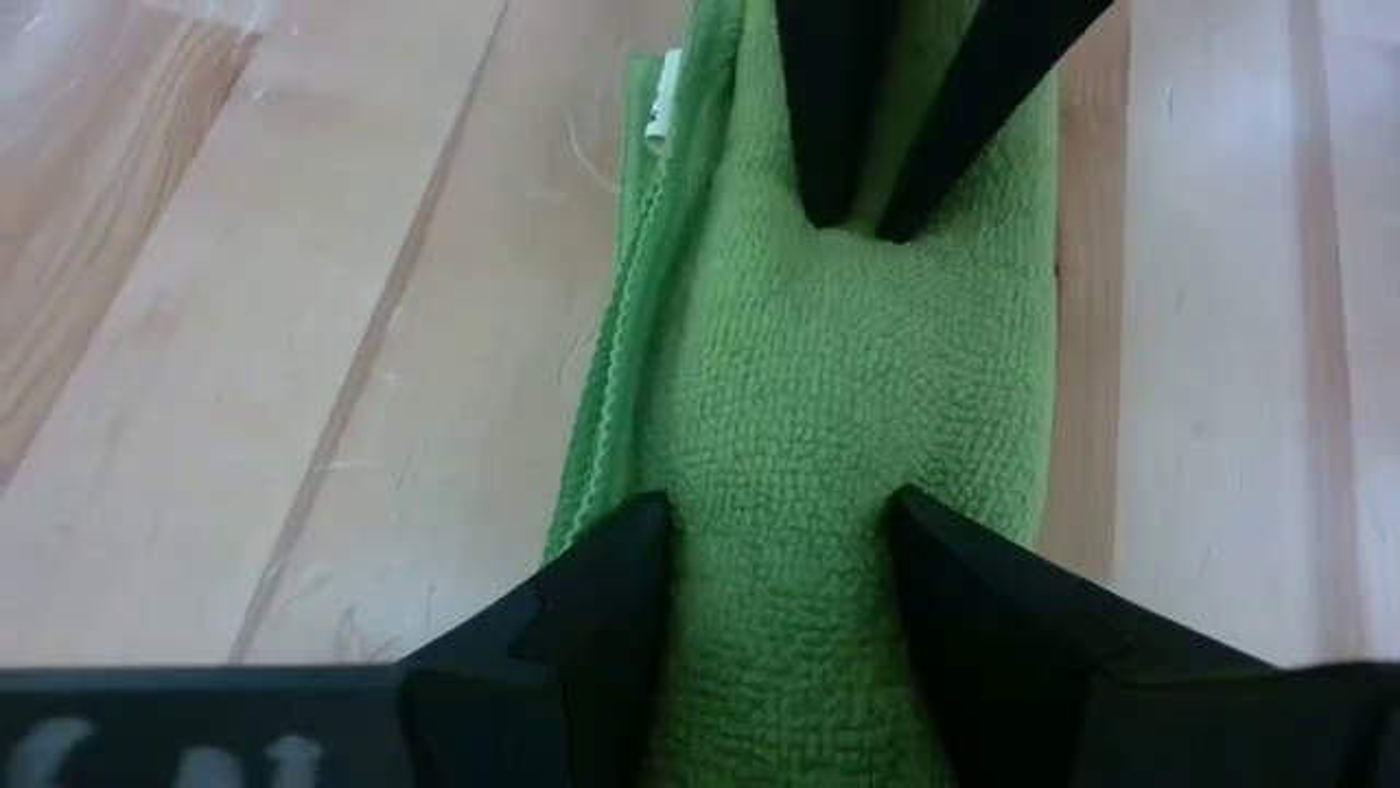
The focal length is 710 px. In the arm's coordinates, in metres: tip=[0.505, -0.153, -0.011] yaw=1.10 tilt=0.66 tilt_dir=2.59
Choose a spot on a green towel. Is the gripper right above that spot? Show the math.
Green towel: at (843, 373)
Spot straight below the gripper: (771, 525)
Gap right in the picture ≈ 0.009 m
Gap up in the picture ≈ 0.020 m
Picture right, in the arm's axes = (cos(yaw), sin(yaw)) = (cos(1.10), sin(1.10)) = (0.454, 0.891)
Picture up, in the arm's axes = (-sin(yaw), cos(yaw)) = (-0.891, 0.454)
Move = gap right · picture right + gap up · picture up = 0.009 · (0.454, 0.891) + 0.020 · (-0.891, 0.454) = (-0.014, 0.017) m
New position = tip + move = (0.505, -0.153) + (-0.014, 0.017) = (0.491, -0.136) m
Length of the move = √((-0.014)² + 0.017²) = 0.022 m
Lined up (within 0.02 m)? 0.022 ≥ 0.02, so no
